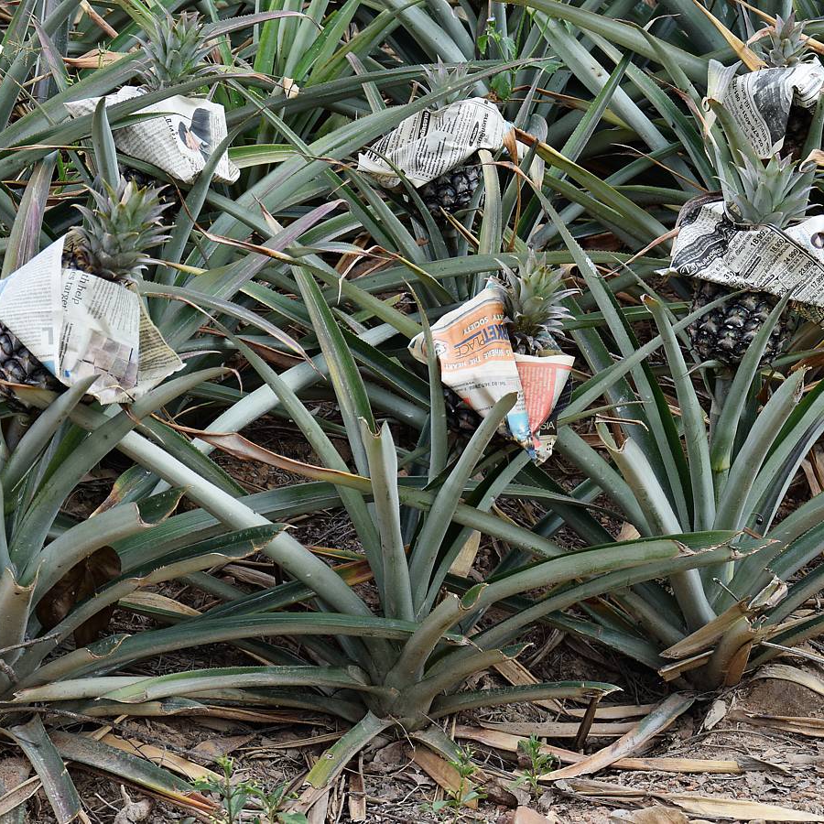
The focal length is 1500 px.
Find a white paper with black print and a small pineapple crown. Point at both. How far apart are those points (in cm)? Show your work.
White paper with black print: pixel (83, 326), depth ≈ 159.3 cm
Small pineapple crown: pixel (535, 303), depth ≈ 179.8 cm
Offset in the image plane ≈ 50.4 cm
Depth offset = 179.8 - 159.3 = 20.5 cm
Straight-line distance = √(offset in the image plane² + depth offset²) = √(50.4² + 20.5²) = 54.4 cm
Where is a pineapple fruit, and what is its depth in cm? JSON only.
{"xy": [93, 254], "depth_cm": 163.8}
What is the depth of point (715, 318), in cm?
199.0
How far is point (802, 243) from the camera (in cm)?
193.2
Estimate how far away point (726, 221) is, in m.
1.984
